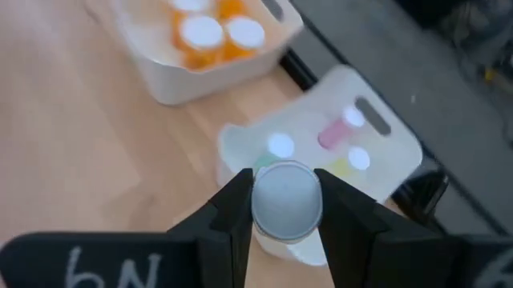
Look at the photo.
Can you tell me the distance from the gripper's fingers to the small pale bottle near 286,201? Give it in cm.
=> ~1.5 centimeters.
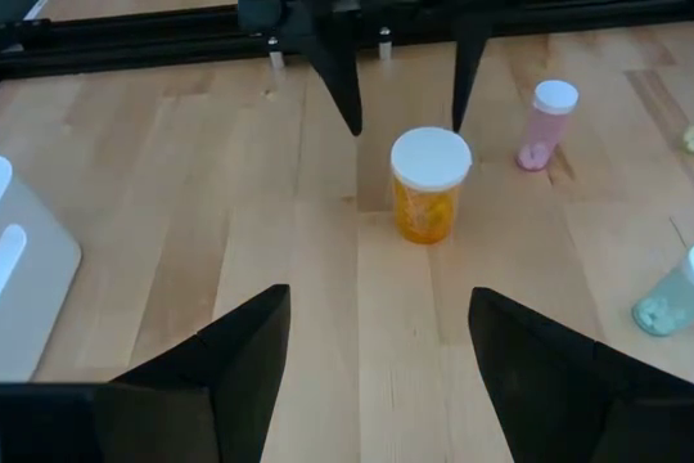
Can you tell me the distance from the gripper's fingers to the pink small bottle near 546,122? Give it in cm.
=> ~22.4 centimeters.
